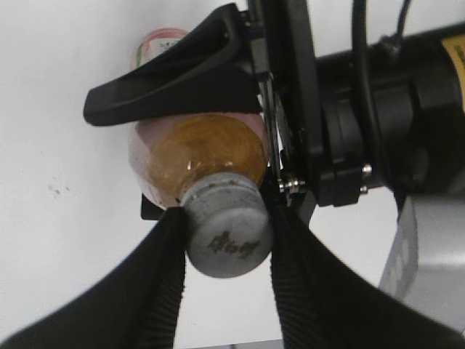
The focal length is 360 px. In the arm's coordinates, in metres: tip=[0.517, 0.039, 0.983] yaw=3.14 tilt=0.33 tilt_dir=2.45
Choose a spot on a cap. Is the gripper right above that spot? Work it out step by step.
Cap: pixel (226, 233)
Going straight down, the gripper lands at: (230, 235)
Offset right in the image ≈ -0.004 m
Offset up in the image ≈ 0.013 m
Image right, in the arm's axes = (cos(yaw), sin(yaw)) = (cos(3.14), sin(3.14)) = (-1.000, 0.002)
Image up, in the arm's axes = (-sin(yaw), cos(yaw)) = (-0.002, -1.000)
Move = offset right × image right + offset up × image up = -0.004 × (-1.000, 0.002) + 0.013 × (-0.002, -1.000) = (0.004, -0.013) m
Goal = tip + move = (0.517, 0.039) + (0.004, -0.013) = (0.521, 0.026) m
Length of the move = √(0.004² + (-0.013)²) = 0.014 m
Lined up (within 0.02 m)? 0.014 < 0.02, so yes
